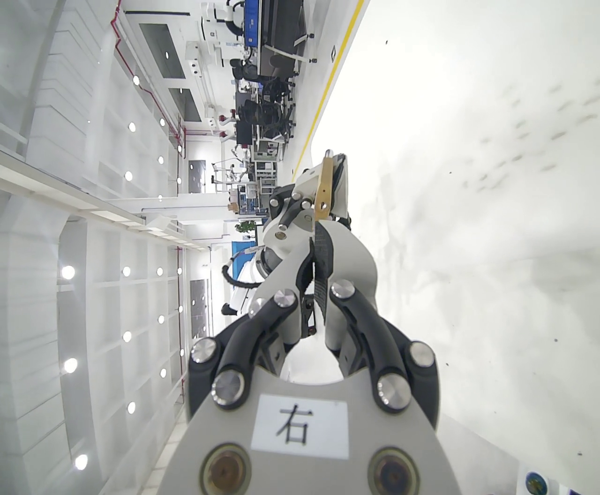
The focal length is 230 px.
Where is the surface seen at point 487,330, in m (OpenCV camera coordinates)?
(0.170, 0.086, 0.199)

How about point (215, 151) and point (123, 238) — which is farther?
point (215, 151)

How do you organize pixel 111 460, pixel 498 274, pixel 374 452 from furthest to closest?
pixel 111 460 > pixel 498 274 > pixel 374 452

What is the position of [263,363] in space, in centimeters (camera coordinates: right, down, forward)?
(-1.3, 4.2, 7.2)

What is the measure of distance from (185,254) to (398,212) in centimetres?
654.1

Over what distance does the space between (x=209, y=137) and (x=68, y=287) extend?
4.825 meters

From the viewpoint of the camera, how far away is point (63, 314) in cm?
269.4

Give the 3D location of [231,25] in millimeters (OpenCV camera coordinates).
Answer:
(-1035, -3064, 3084)

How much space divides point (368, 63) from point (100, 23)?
5.311m

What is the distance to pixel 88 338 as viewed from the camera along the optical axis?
9.872ft

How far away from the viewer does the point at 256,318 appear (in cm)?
7.7

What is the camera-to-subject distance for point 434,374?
64 mm

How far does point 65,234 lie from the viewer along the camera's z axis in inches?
114.18

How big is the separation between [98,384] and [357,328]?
4.711 metres

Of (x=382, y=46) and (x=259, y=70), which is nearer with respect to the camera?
(x=382, y=46)

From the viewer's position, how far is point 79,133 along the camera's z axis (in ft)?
9.642

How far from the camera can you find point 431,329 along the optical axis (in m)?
0.269

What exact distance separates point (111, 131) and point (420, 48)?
5.145m

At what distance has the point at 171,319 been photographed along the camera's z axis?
5.295 m

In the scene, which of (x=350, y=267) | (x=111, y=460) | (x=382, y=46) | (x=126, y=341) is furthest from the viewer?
(x=126, y=341)

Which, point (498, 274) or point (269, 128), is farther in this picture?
point (269, 128)

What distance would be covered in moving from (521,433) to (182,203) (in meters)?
5.401

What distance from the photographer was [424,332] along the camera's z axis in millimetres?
283
